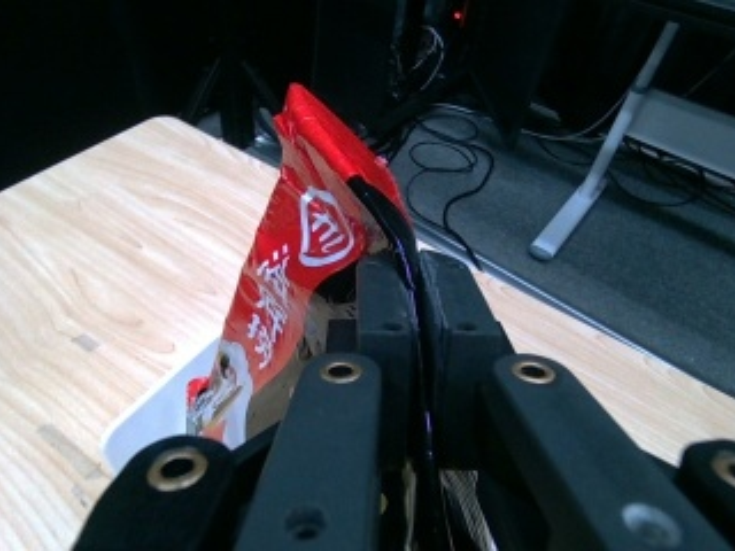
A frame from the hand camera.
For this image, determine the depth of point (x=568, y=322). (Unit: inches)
Around 17.8 inches.

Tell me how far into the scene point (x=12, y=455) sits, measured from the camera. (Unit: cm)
Around 33.6 centimeters.

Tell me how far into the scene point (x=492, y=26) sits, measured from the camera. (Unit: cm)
Around 163.0 centimeters.

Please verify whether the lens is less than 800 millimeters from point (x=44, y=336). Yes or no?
Yes.

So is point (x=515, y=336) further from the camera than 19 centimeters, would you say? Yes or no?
Yes.

